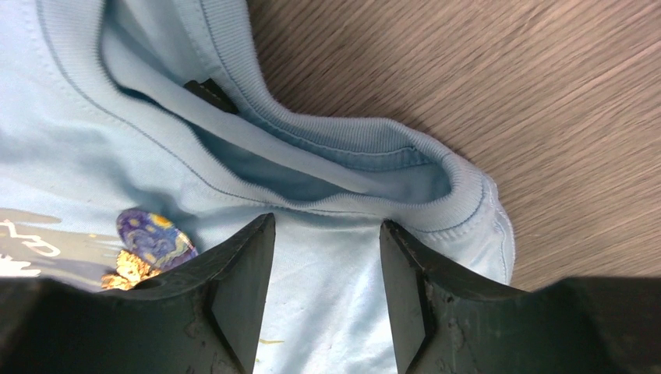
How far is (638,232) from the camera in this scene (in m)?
0.15

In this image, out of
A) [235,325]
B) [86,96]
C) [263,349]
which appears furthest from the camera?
[263,349]

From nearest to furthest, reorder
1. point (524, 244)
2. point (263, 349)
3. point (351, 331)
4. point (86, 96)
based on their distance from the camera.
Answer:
point (86, 96)
point (524, 244)
point (351, 331)
point (263, 349)

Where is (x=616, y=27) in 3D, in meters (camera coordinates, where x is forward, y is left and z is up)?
(0.105, -0.089, 0.050)

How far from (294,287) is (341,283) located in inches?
1.05

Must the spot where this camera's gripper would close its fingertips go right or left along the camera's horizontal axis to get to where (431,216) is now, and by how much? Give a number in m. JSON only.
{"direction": "right", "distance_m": 0.040}

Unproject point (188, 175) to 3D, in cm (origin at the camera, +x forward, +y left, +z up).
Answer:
(14.0, 6.0, 0.5)

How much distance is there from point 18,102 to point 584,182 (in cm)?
22.6

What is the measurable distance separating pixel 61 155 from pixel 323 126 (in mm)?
112

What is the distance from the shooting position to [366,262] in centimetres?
16.4

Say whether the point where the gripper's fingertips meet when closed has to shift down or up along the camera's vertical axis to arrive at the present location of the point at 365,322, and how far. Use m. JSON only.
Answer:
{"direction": "down", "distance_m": 0.058}

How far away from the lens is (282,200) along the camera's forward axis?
139 millimetres

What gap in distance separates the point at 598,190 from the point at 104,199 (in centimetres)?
21.4

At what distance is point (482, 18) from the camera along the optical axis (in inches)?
4.18

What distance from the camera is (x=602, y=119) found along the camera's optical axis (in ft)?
0.40

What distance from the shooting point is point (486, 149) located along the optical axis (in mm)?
131

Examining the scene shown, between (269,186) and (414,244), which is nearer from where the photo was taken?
(414,244)

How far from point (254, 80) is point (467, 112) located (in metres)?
0.08

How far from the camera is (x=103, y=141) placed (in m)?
0.14

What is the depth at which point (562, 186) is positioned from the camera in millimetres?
137

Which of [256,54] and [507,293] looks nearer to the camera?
[507,293]

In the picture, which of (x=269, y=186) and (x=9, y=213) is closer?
(x=269, y=186)

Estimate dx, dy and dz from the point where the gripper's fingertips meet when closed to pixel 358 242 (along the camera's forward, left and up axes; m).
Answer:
(0.008, -0.015, -0.009)

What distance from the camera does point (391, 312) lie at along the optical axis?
0.396 ft

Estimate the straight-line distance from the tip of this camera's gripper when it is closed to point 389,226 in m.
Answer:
0.03

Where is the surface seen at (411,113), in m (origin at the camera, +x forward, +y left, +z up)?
(0.126, -0.029, 0.028)

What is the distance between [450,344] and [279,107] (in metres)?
0.09
